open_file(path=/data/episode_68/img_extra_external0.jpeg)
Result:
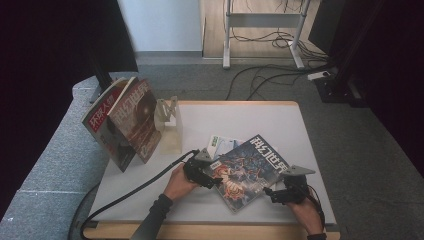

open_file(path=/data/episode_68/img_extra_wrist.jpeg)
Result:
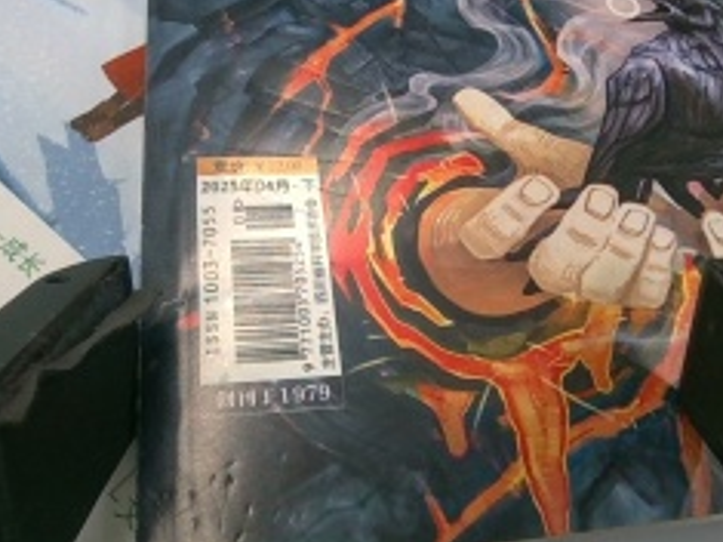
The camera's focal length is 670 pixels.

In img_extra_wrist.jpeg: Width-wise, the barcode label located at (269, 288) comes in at 0.018m.
